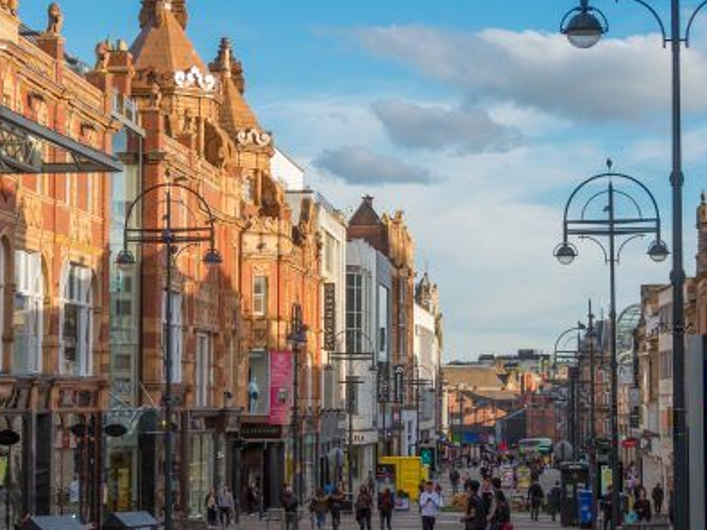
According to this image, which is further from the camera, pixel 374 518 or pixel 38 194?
pixel 374 518

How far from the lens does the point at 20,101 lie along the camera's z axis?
141 ft

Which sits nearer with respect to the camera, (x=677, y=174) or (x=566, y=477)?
(x=677, y=174)

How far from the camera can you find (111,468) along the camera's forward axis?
5389cm

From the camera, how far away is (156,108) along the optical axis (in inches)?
2282

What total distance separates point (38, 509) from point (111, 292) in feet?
37.2

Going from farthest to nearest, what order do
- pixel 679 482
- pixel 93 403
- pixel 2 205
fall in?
pixel 93 403, pixel 2 205, pixel 679 482

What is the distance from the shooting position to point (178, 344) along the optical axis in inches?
2340

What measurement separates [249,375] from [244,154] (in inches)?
393

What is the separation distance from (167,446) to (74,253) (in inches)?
409

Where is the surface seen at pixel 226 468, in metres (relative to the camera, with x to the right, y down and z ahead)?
(-5.01, 8.02, 68.83)

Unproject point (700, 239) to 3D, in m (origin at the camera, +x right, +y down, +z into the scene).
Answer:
(15.58, -1.16, 79.96)

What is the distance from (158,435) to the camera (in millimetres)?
57133

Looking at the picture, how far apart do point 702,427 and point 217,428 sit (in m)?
50.5

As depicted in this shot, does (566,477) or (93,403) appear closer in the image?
(93,403)

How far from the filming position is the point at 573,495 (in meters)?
61.9

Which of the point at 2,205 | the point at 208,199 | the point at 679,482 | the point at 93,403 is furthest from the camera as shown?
the point at 208,199

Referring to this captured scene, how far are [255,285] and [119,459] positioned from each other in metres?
21.7

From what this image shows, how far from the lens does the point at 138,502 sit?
56.9 metres

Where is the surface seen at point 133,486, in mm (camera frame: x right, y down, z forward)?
(-7125, 7164, 56322)

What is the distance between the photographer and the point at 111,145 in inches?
2115

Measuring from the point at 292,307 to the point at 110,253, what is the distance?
87.5ft

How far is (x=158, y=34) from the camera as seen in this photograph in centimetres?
7076
